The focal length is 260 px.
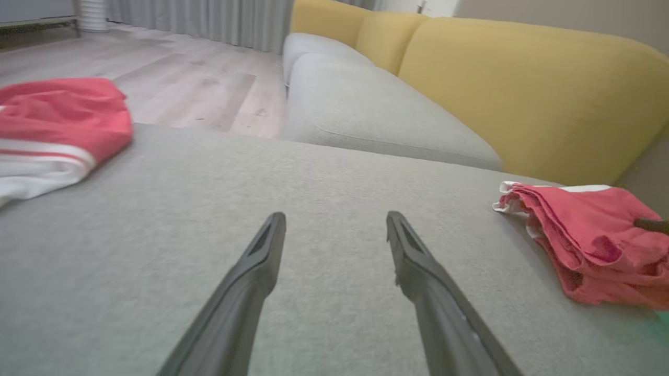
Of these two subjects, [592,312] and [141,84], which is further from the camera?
[141,84]

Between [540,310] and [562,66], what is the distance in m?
0.707

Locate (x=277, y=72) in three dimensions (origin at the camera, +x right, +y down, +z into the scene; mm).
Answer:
(-535, -1182, 2349)

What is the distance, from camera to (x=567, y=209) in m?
0.248

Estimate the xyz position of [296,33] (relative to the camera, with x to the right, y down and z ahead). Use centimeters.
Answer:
(-35.5, -151.6, 229.8)

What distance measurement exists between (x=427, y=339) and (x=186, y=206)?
205 mm

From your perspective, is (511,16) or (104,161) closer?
(104,161)

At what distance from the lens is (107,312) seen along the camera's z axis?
135mm

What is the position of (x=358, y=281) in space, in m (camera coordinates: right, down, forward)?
(0.017, 0.059, 0.185)

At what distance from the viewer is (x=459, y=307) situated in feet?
0.210

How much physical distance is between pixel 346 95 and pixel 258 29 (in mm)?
3068

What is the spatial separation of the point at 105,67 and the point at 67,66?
0.191 m

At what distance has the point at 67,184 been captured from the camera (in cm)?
19.7

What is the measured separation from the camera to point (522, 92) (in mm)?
701

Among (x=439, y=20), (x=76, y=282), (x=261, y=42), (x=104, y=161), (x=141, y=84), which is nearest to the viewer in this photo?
(x=76, y=282)

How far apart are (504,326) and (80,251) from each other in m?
0.295

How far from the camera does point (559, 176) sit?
64.6cm

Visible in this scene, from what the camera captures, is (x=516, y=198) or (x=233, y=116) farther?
(x=233, y=116)

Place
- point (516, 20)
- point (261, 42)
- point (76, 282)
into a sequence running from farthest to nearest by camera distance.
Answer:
1. point (261, 42)
2. point (516, 20)
3. point (76, 282)

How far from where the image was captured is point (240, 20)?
2947 mm

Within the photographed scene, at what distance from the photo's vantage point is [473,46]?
917mm

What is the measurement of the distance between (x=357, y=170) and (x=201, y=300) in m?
0.227

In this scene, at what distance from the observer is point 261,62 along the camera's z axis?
2.537 metres
